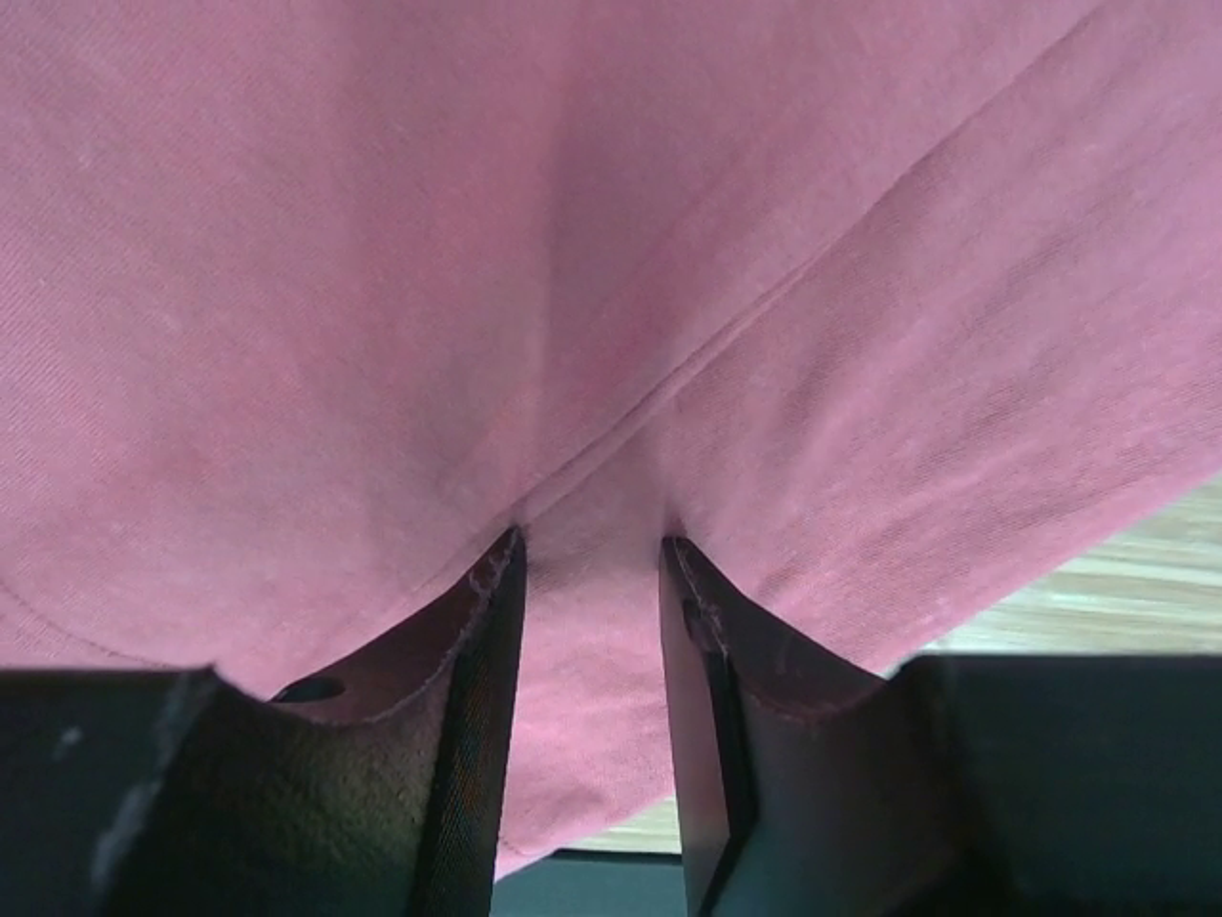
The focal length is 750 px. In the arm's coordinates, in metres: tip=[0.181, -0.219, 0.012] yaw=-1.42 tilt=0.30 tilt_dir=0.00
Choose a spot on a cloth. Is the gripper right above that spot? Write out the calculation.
Cloth: pixel (825, 287)
Spot straight below the gripper: (595, 547)
Offset right in the image ≈ 0.038 m
Offset up in the image ≈ 0.055 m
Image right, in the arm's axes = (cos(yaw), sin(yaw)) = (cos(-1.42), sin(-1.42)) = (0.150, -0.989)
Image up, in the arm's axes = (-sin(yaw), cos(yaw)) = (0.989, 0.150)
Move = offset right × image right + offset up × image up = 0.038 × (0.150, -0.989) + 0.055 × (0.989, 0.150) = (0.060, -0.029) m
Goal = tip + move = (0.181, -0.219) + (0.060, -0.029) = (0.241, -0.248) m
Distance to move = √(0.060² + (-0.029)²) = 0.067 m
Lined up (within 0.02 m)? 0.067 ≥ 0.02, so no
